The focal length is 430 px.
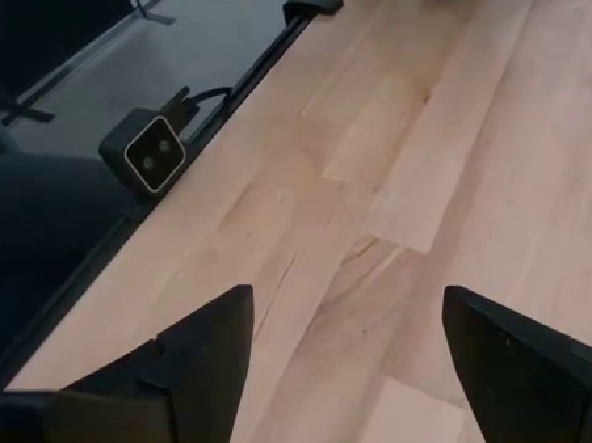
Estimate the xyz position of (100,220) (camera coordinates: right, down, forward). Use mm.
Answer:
(-147, 0, 326)

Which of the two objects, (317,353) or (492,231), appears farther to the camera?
(492,231)

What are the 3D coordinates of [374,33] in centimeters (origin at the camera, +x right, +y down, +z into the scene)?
(7.7, -18.2, 41.0)

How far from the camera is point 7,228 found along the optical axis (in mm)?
345

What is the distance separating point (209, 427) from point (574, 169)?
0.290 meters

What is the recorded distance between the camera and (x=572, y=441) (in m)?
0.060

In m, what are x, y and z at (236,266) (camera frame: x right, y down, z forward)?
(-0.038, 0.029, 0.277)

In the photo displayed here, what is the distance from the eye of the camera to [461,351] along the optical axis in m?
0.093

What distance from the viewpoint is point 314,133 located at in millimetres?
339

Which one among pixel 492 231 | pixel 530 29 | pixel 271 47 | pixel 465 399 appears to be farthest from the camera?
pixel 271 47

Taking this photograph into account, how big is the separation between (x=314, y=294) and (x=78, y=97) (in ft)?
6.782

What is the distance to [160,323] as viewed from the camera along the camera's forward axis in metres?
0.263

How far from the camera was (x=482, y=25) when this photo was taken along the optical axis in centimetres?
38.5

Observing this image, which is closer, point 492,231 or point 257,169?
point 492,231

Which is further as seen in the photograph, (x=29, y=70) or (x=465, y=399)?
(x=29, y=70)

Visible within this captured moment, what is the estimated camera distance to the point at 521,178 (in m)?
0.276

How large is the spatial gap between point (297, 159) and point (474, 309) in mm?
249

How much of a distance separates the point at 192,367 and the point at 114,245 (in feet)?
0.877

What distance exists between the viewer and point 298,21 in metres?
0.447

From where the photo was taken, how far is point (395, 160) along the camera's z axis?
306 mm

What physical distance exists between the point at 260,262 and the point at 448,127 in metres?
0.173

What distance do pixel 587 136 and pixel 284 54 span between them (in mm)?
272

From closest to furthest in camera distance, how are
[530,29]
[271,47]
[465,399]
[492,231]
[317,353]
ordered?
[465,399], [317,353], [492,231], [530,29], [271,47]
